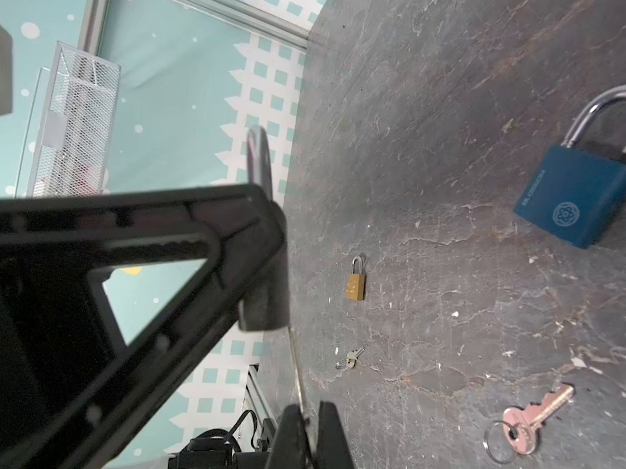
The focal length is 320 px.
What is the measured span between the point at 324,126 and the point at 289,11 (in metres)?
0.38

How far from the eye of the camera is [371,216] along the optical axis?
0.33 m

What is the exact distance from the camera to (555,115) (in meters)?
0.17

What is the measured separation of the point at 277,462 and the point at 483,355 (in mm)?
157

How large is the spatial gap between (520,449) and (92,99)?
2.171 feet

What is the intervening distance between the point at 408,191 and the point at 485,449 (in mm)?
178

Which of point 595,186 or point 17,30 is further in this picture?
point 17,30

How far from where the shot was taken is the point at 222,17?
734 millimetres

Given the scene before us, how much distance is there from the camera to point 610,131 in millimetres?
145

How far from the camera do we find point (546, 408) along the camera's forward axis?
148mm

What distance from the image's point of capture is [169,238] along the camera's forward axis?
0.07 meters

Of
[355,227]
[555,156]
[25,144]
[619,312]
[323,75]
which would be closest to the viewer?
[619,312]

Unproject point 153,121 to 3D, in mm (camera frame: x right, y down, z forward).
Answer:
(-334, -223, 686)

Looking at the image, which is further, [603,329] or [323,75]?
[323,75]

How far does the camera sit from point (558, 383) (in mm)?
146

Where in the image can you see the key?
[297, 366]

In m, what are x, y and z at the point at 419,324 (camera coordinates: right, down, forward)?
(0.079, 0.063, 0.239)

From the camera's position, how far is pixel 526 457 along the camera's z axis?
0.15 meters
